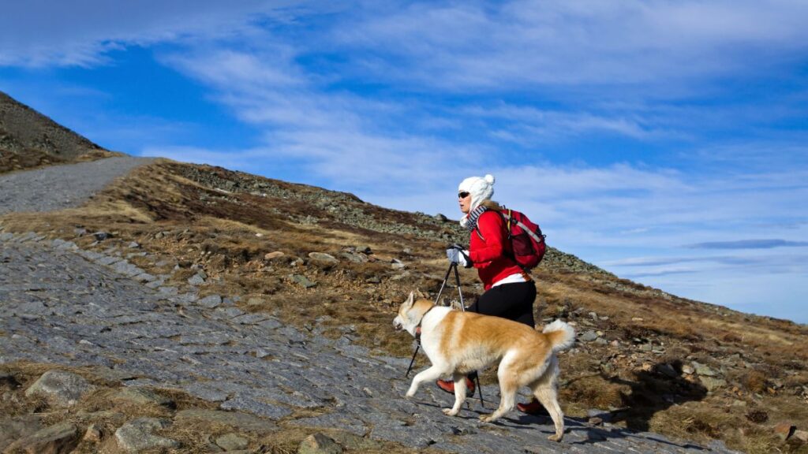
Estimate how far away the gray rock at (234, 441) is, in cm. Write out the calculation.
Edge pixels: (216, 444), (248, 440)
Real size ≈ 29.4 cm
Size in the image = √((248 − 216)² + (444 − 440)²) = 32 px
Focal length ≈ 570 px
Depth = focal length × real size / size in the image = 570 × 29.4 / 32 = 523.7 cm
